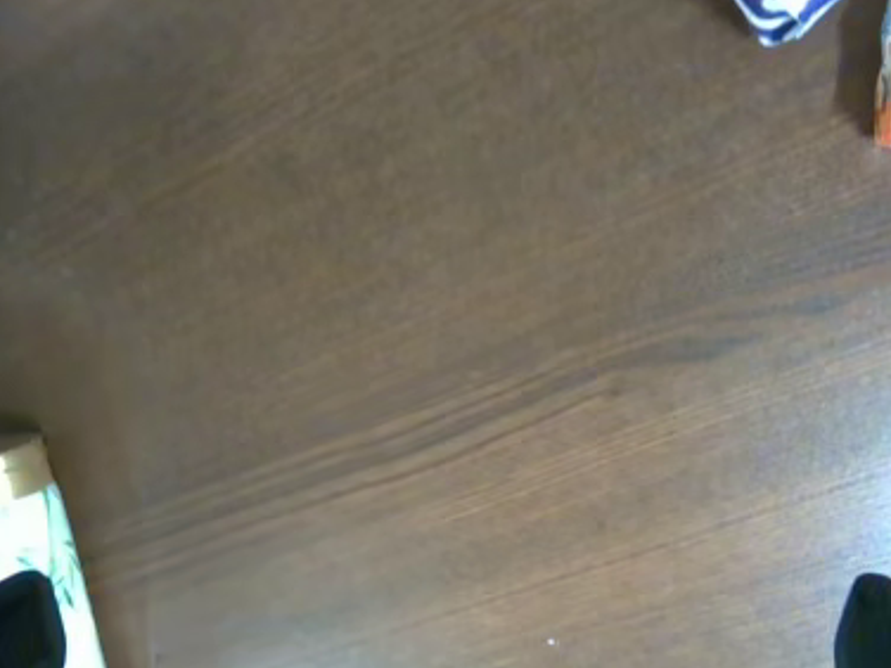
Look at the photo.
[request] Should a person facing the camera turn left to look at the white tube?
[reply] No.
[request] Would the NumPy slice img[:, :img.shape[1] // 2] include the white tube?
[reply] Yes.
